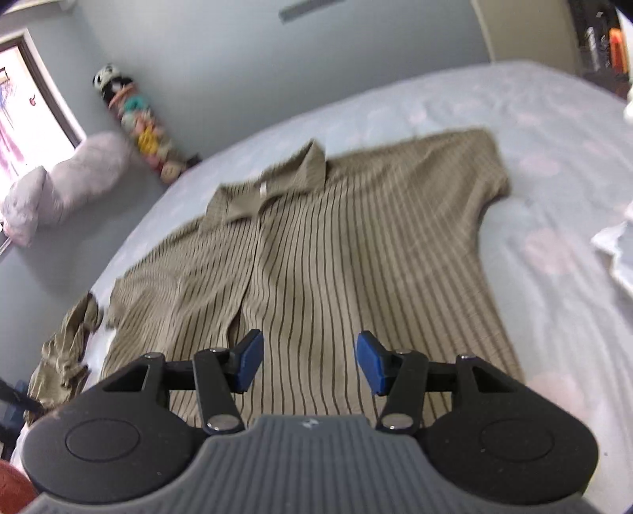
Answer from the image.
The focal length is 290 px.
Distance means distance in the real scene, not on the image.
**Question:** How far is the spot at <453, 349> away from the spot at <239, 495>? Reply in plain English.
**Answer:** In the real scene, the spot at <453, 349> and the spot at <239, 495> are separated by 9.2 in, point to point.

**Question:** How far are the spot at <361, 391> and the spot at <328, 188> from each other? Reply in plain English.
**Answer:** Taking depth into account, the spot at <361, 391> and the spot at <328, 188> are 14.8 in apart.

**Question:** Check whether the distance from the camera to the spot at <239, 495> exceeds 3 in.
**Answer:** no

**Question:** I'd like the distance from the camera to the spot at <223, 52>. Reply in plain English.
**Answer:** The camera depth at the spot at <223, 52> is 57.6 in.

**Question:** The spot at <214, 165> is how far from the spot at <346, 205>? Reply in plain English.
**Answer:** Measured in 3D, the distance from the spot at <346, 205> to the spot at <214, 165> is 33.3 in.

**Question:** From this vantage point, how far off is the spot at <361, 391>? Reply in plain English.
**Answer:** The camera depth at the spot at <361, 391> is 9.4 in.

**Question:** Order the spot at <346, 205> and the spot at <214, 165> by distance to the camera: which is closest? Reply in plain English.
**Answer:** Looking at the spot at <346, 205> and the spot at <214, 165>, the camera sits closer to the spot at <346, 205>.

